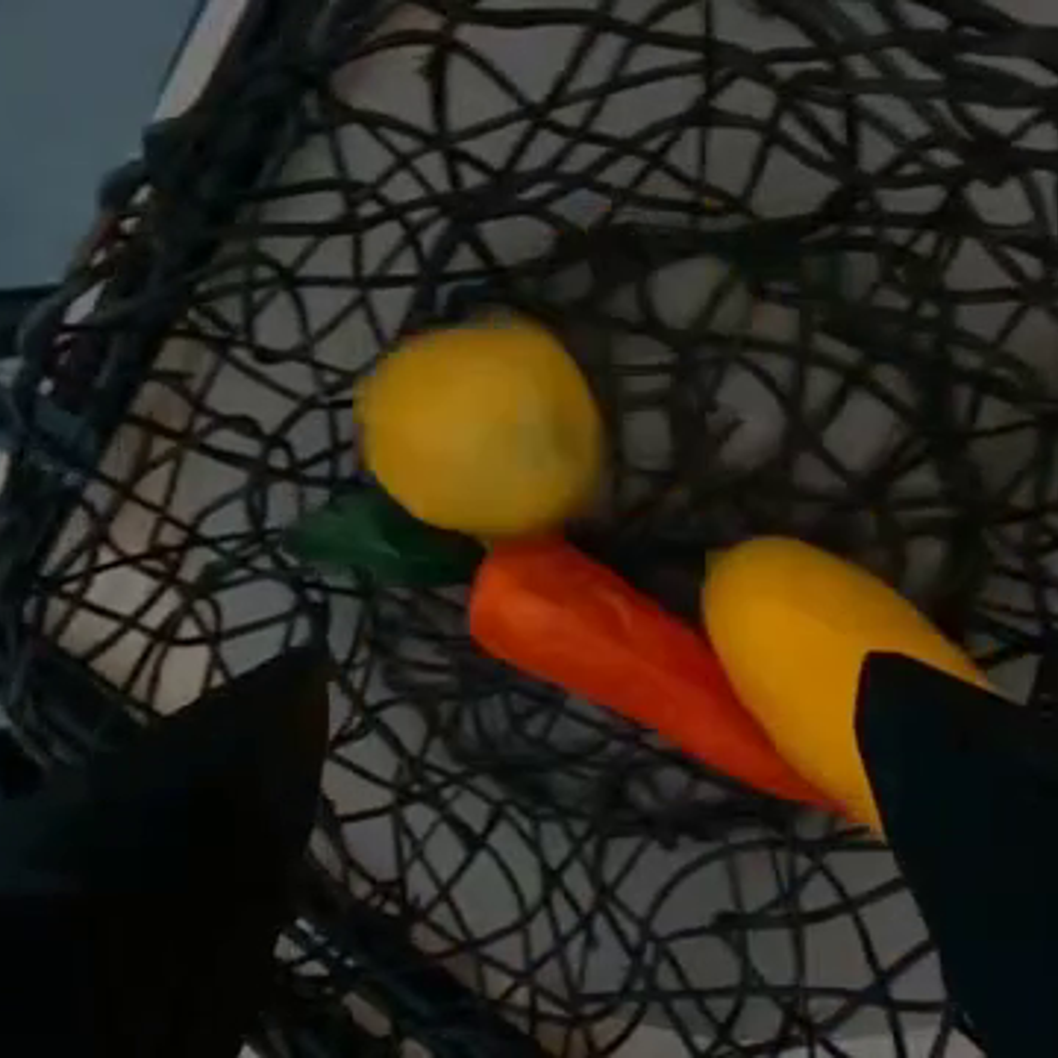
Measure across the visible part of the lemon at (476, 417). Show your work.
Actual size ≈ 5.8 cm
Edge pixels: (455, 326), (505, 535)
Apparent size = sqrt((505 - 455)^2 + (535 - 326)^2) = 215 px
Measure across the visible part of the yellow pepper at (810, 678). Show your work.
Actual size ≈ 5.0 cm
Edge pixels: (764, 731), (890, 587)
Apparent size = sqrt((890 - 764)^2 + (731 - 587)^2) = 191 px
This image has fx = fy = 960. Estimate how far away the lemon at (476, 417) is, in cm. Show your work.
Distance = focal length * actual size / apparent size = 960 * 5.8 / 215 = 25.9 cm
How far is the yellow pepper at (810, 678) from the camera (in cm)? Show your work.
Distance = focal length * actual size / apparent size = 960 * 5.0 / 191 = 25.1 cm
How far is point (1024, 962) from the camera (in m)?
0.080
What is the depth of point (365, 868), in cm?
37.6
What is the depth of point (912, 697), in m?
0.095
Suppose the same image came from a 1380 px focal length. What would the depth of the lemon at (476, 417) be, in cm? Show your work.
Distance = focal length * actual size / apparent size = 1380 * 5.8 / 215 = 37.2 cm
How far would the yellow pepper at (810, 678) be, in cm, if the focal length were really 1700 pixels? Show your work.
Distance = focal length * actual size / apparent size = 1700 * 5.0 / 191 = 44.5 cm
